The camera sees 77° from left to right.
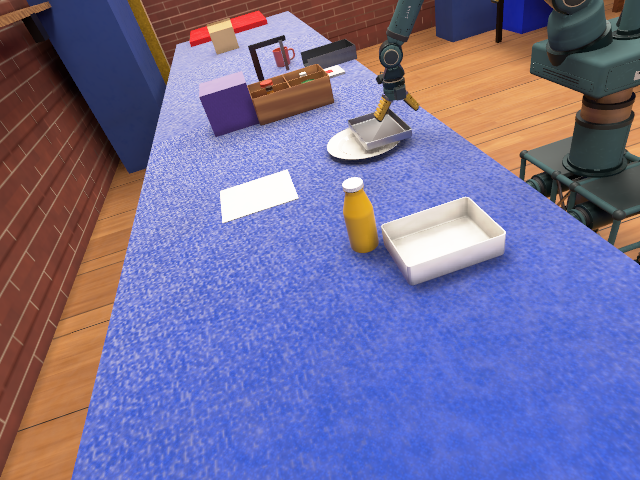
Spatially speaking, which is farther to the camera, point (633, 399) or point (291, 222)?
point (291, 222)

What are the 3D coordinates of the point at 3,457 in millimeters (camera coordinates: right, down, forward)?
(-1273, 875, 1626)

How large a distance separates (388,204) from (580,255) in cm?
46.0

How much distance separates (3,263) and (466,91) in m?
3.39

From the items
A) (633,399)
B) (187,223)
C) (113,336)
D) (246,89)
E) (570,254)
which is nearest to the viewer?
(633,399)

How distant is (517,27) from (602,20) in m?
3.68

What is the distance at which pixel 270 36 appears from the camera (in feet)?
10.28

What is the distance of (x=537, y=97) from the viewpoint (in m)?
3.02

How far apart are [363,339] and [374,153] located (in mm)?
706

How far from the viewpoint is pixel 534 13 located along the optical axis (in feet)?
13.35

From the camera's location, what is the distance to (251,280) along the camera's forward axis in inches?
38.78

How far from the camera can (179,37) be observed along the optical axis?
4.50 m

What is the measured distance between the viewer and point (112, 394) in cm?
81.3

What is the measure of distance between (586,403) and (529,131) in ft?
8.18

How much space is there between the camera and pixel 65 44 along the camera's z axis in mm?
2975

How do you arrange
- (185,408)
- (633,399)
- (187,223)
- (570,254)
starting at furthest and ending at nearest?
(187,223)
(570,254)
(185,408)
(633,399)

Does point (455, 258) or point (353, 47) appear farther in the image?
point (353, 47)

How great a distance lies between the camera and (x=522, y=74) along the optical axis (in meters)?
3.40

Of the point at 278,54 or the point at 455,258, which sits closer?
the point at 455,258

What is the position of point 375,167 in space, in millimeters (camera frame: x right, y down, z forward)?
(174, -227, 1266)

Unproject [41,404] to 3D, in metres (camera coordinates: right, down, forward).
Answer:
(-1.253, 0.740, 1.819)

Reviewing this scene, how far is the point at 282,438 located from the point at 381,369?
0.20 meters

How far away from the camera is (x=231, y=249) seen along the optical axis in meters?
1.10
